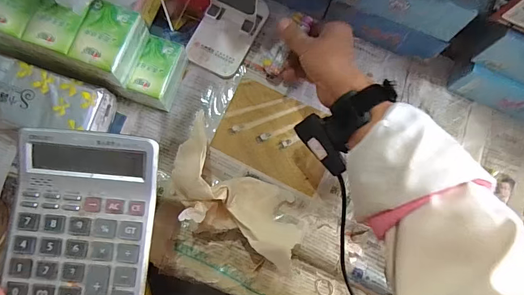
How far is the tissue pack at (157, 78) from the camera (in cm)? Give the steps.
Edges: (167, 40), (143, 104)
True size ~ 8.6 cm
Size in the image = sqrt((167 - 143)**2 + (104 - 40)**2) = 68 px
Focal length ~ 360 px
Distance = focal length * true size / size in the image = 360 * 8.6 / 68 = 45.5 cm
